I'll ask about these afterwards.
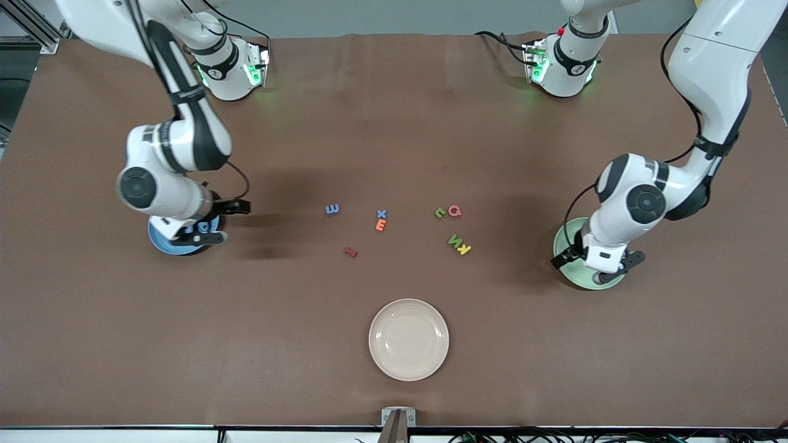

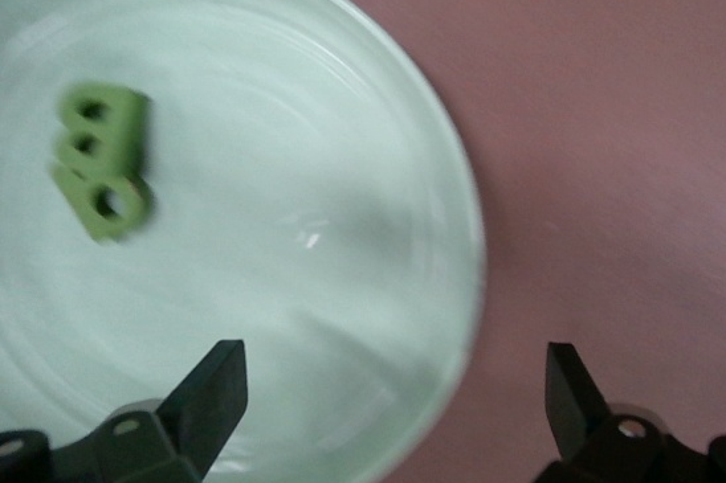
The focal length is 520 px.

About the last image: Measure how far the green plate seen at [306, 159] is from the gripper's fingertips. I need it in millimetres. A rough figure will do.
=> It's 78 mm.
